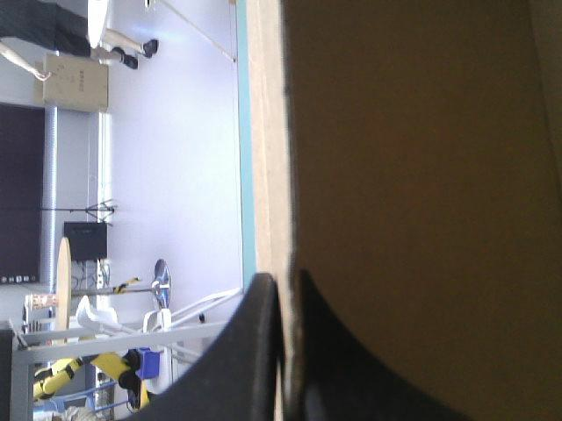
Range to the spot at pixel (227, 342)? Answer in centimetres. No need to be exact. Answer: 8
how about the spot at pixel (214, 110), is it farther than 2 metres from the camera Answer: yep
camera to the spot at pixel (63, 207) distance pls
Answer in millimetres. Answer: 5061
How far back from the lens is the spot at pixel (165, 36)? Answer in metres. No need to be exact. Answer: 4.10
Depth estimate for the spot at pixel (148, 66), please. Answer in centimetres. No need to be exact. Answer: 447
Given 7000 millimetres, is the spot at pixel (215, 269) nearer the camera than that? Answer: yep
